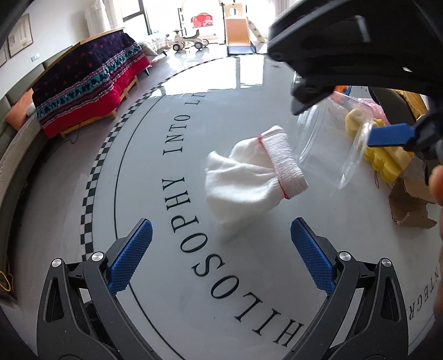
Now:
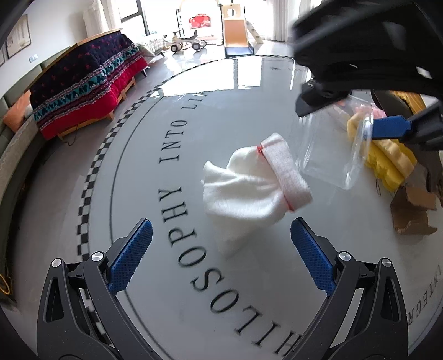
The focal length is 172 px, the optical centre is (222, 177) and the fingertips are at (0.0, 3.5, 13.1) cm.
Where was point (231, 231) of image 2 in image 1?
[232, 215]
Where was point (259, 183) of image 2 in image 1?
[257, 171]
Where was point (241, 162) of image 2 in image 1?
[242, 151]
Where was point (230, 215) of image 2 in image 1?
[229, 199]
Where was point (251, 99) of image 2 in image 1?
[254, 96]
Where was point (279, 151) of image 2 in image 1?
[277, 141]
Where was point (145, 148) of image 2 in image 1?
[149, 141]
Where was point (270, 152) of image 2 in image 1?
[269, 142]
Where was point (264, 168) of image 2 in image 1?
[263, 157]
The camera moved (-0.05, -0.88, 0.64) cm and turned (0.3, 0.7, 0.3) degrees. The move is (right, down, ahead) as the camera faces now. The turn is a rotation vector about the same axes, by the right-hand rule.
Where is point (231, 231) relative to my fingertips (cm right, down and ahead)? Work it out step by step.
In image 1: (232, 215)
Lens distortion: too large to triangulate
Depth by eye ≈ 11.6 cm
Right of the camera ≈ 0.6 cm
Down from the camera ≈ 3.8 cm
Offset = (right, down, depth) - fingertips = (0.6, 3.8, 11.6) - (0.0, 3.5, 13.1) = (0.6, 0.3, -1.5) cm
Between the fingers? yes
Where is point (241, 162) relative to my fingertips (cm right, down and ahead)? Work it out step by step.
In image 1: (242, 151)
Lens distortion: small
Corrected for the turn = (242, 151) rotated by (-0.3, -0.7, -0.3) degrees = (240, 152)
Disparity in y = 152 - 162 = -10 px
Pixels from centre = 152 - 177 = -25 px
Depth = (focal length × move down - pixels from centre × move ahead) / disparity = (172 × (-0.88) - (-25) × 0.64) / (-10) = (-151.36 - (-16)) / (-10) = -135.36 / (-10) = 13.5 cm
Right of the camera = (x - centre x) × depth / focal length = (241 - 222) × 13.5 / 172 = 1.5 cm
Down from the camera = (y - centre y) × depth / focal length = (162 - 177) × 13.5 / 172 = -1.2 cm
Offset = (right, down, depth) - fingertips = (1.5, -1.2, 13.5) - (0.0, 3.5, 13.1) = (1.5, -4.7, 0.4) cm
Between the fingers? no
